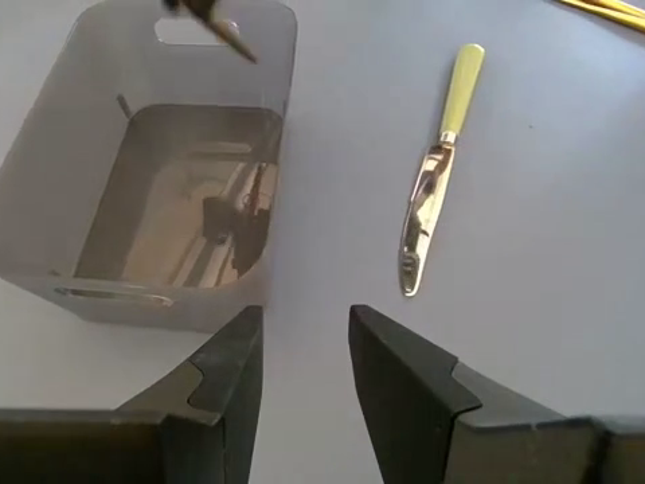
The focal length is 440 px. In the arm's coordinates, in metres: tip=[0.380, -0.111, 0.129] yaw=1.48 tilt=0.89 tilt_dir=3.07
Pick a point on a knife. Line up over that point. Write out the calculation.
Knife: pixel (430, 202)
Where the gripper would land: (291, 419)
Offset right in the image ≈ 0.095 m
Offset up in the image ≈ 0.132 m
Image right, in the arm's axes = (cos(yaw), sin(yaw)) = (cos(1.48), sin(1.48)) = (0.091, 0.996)
Image up, in the arm's axes = (-sin(yaw), cos(yaw)) = (-0.996, 0.091)
Move = offset right · image right + offset up · image up = 0.095 · (0.091, 0.996) + 0.132 · (-0.996, 0.091) = (-0.123, 0.107) m
Target = tip + move = (0.380, -0.111) + (-0.123, 0.107) = (0.257, -0.004) m
Distance to move = √((-0.123)² + 0.107²) = 0.163 m
Already lined up (within 0.02 m)? 0.163 ≥ 0.02, so no
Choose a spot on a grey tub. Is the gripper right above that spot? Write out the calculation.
Grey tub: pixel (140, 202)
Where the gripper would land: (291, 419)
Offset right in the image ≈ -0.101 m
Offset up in the image ≈ 0.142 m
Image right, in the arm's axes = (cos(yaw), sin(yaw)) = (cos(1.48), sin(1.48)) = (0.091, 0.996)
Image up, in the arm's axes = (-sin(yaw), cos(yaw)) = (-0.996, 0.091)
Move = offset right · image right + offset up · image up = -0.101 · (0.091, 0.996) + 0.142 · (-0.996, 0.091) = (-0.151, -0.088) m
Target = tip + move = (0.380, -0.111) + (-0.151, -0.088) = (0.229, -0.199) m
Distance to move = √((-0.151)² + (-0.088)²) = 0.175 m
Lined up (within 0.02 m)? 0.175 ≥ 0.02, so no
